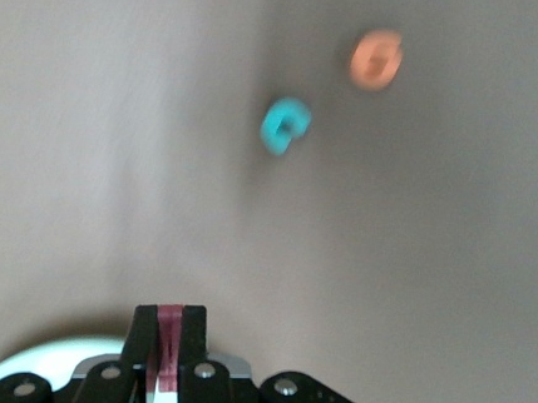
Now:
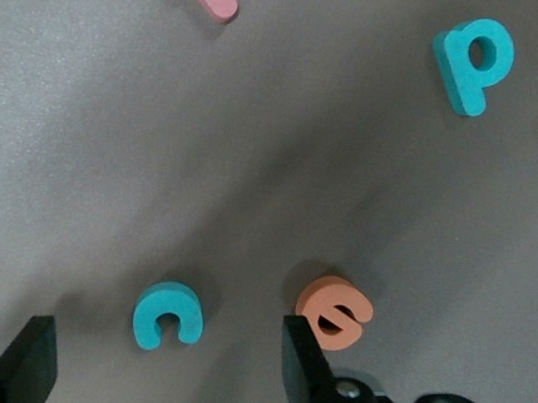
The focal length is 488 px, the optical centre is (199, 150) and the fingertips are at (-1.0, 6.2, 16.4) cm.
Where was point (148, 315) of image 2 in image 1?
[271, 130]
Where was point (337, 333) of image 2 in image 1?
[387, 62]
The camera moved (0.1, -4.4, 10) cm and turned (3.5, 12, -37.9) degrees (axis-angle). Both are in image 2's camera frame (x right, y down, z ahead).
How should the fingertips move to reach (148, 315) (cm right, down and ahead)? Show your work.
Same point in image 1: (271, 130)
Lens distortion: small
Without the rotation = (271, 130) rotated by (-3.5, -12, 37.9) degrees = (163, 173)
Parallax in y = 173 − 315 = -142 px
Pixels from centre = 173 − 150 = 23 px
Depth = (focal length × move down − pixels from centre × move ahead) ÷ parallax = (488 × (-4.4) − 23 × 10) ÷ (-142) = (-2147.2 − 230) ÷ (-142) = -2377.2 ÷ (-142) = 16.7 cm
Right of the camera = (x − centre x) × depth ÷ focal length = (148 − 199) × 16.7 ÷ 488 = -1.7 cm
Down from the camera = (y − centre y) × depth ÷ focal length = (315 − 150) × 16.7 ÷ 488 = 5.6 cm
Offset = (right, down, depth) − fingertips = (-1.7, 5.6, 16.7) − (-1.0, 6.2, 16.4) = (-0.7, -0.6, 0.3) cm
Between the fingers? yes
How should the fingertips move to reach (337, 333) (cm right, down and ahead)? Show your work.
Same point in image 1: (387, 62)
Lens distortion: small
Without the rotation = (387, 62) rotated by (-3.5, -12, 37.9) degrees = (287, 189)
Parallax in y = 189 − 333 = -144 px
Pixels from centre = 189 − 150 = 39 px
Depth = (focal length × move down − pixels from centre × move ahead) ÷ parallax = (488 × (-4.4) − 39 × 10) ÷ (-144) = (-2147.2 − 390) ÷ (-144) = -2537.2 ÷ (-144) = 17.6 cm
Right of the camera = (x − centre x) × depth ÷ focal length = (337 − 199) × 17.6 ÷ 488 = 5.0 cm
Down from the camera = (y − centre y) × depth ÷ focal length = (333 − 150) × 17.6 ÷ 488 = 6.6 cm
Offset = (right, down, depth) − fingertips = (5.0, 6.6, 17.6) − (-1.0, 6.2, 16.4) = (6.0, 0.4, 1.2) cm
Between the fingers? no
